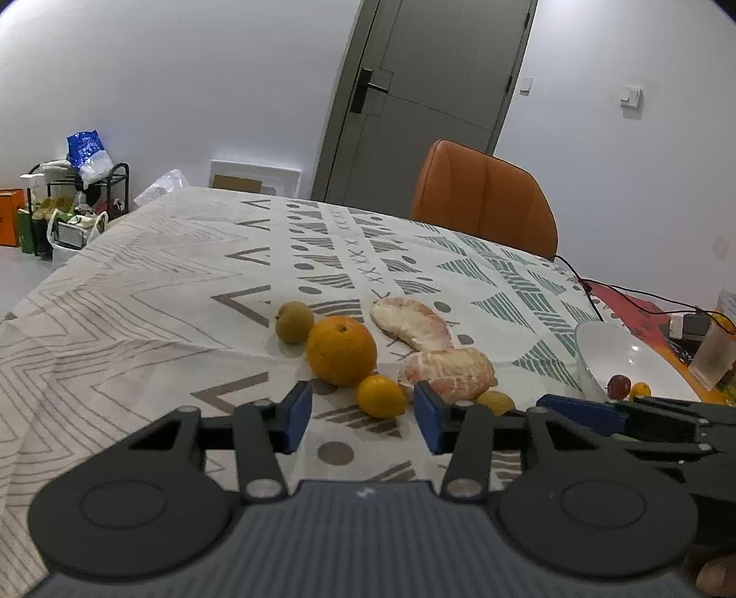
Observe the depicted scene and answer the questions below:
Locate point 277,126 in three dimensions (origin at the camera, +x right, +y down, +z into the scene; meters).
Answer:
(-0.413, -0.846, 1.410)

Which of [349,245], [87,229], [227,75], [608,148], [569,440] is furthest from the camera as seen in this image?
[227,75]

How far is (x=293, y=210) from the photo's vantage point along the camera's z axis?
43.8cm

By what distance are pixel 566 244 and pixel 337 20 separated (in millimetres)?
1406

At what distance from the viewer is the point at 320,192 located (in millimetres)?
1620

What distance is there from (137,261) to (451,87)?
67.01 inches

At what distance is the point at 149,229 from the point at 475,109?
1.720 meters

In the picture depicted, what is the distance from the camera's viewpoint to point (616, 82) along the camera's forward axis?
2.616 feet

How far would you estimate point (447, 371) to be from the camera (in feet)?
0.658

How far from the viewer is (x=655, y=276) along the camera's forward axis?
0.740m

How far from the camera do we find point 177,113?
1.261m

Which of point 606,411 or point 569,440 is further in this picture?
point 606,411

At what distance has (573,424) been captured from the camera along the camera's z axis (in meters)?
0.080

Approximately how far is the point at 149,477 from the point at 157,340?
5.92 inches

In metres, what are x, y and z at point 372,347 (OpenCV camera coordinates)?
(0.004, 0.023, 0.195)

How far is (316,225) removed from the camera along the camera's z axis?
1.339 ft

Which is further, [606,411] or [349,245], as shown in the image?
[349,245]

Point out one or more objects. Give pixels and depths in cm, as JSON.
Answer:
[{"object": "small yellow-orange citrus", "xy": [381, 395], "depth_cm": 17.5}, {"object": "orange padded chair", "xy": [483, 197], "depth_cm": 82.1}, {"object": "cloth-covered desk", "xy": [137, 285], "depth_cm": 21.4}]
